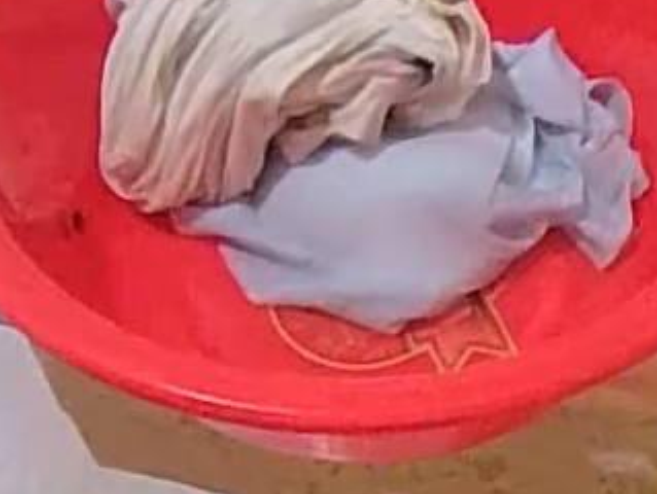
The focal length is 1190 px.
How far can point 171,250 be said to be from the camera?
54.0 cm

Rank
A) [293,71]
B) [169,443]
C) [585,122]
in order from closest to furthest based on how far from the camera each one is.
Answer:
[293,71] < [585,122] < [169,443]

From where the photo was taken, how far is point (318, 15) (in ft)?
1.596

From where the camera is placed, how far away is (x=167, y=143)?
49.5 cm

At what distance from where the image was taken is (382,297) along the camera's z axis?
1.615 ft

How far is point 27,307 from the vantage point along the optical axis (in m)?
0.382

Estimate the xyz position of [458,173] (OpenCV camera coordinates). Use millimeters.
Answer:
(54, -31, 494)

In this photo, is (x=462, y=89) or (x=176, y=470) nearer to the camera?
(x=462, y=89)

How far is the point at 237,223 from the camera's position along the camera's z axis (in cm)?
52.2

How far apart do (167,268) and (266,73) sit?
111 millimetres

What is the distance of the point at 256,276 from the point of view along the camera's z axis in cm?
52.5

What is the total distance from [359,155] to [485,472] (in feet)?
0.644

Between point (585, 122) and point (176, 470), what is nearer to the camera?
point (585, 122)

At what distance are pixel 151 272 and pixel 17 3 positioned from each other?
13.1 centimetres

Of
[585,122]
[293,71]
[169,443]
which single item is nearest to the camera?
[293,71]

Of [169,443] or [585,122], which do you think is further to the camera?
[169,443]

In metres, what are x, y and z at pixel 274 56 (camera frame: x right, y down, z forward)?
(-0.021, -0.077, 0.484)

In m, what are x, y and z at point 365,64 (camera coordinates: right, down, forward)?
(0.015, -0.074, 0.485)

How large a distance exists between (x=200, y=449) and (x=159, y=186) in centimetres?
19.0

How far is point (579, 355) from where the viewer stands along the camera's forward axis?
1.137 ft

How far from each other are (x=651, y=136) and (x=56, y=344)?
331mm

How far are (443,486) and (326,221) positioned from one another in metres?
0.193

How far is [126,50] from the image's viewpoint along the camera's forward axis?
0.519 m
